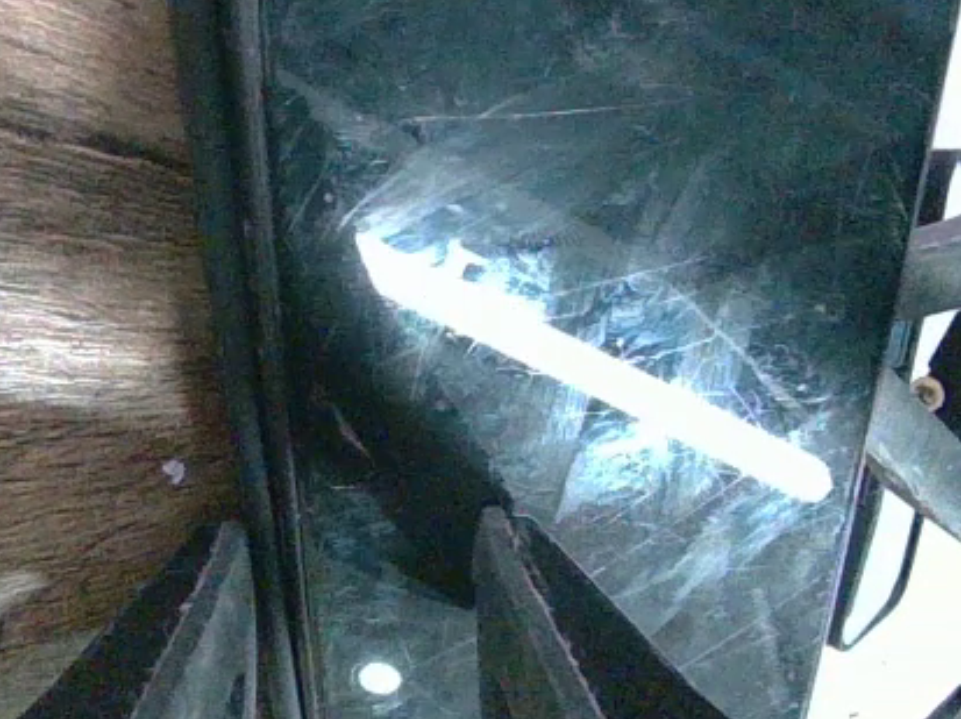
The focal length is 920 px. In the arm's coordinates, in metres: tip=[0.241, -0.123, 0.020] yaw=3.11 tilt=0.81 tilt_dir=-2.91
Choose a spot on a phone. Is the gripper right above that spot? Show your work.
Phone: at (561, 89)
Where the gripper would land: (366, 575)
Error right in the image ≈ 0.011 m
Error up in the image ≈ 0.049 m
Image right, in the arm's axes = (cos(yaw), sin(yaw)) = (cos(3.11), sin(3.11)) = (-1.000, 0.032)
Image up, in the arm's axes = (-sin(yaw), cos(yaw)) = (-0.032, -1.000)
Move = error right * image right + error up * image up = 0.011 * (-1.000, 0.032) + 0.049 * (-0.032, -1.000) = (-0.013, -0.049) m
Goal = tip + move = (0.241, -0.123) + (-0.013, -0.049) = (0.228, -0.172) m
Distance to move = sqrt((-0.013)^2 + (-0.049)^2) = 0.051 m
Lined up (within 0.02 m)? 0.051 >= 0.02, so no
